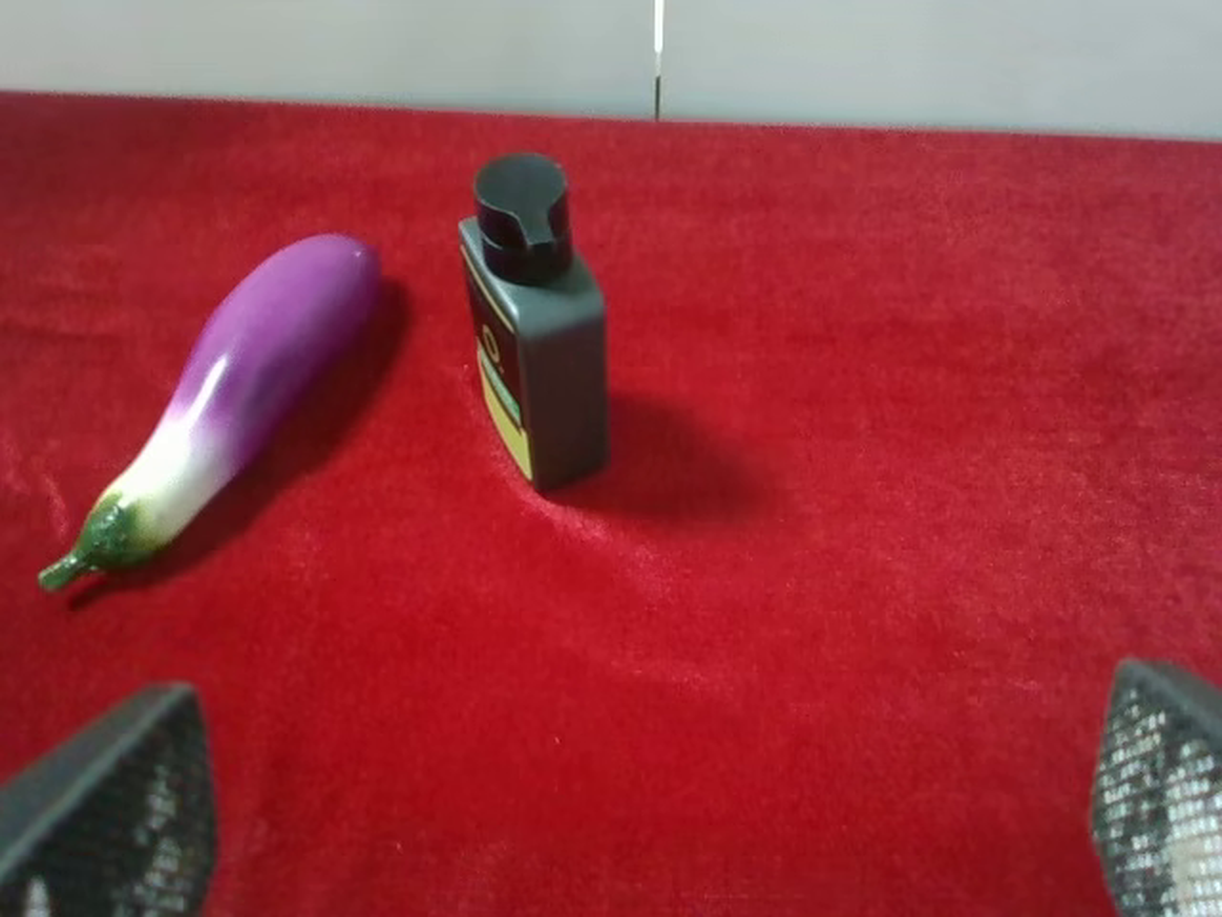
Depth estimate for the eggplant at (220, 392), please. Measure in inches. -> 17 in
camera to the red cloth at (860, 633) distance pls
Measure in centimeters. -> 41 cm
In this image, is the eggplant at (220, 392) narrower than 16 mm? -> No
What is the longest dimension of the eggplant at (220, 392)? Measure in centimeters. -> 18 cm
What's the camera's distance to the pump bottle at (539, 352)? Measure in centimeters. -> 39 cm
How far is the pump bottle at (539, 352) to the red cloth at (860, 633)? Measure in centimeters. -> 15 cm
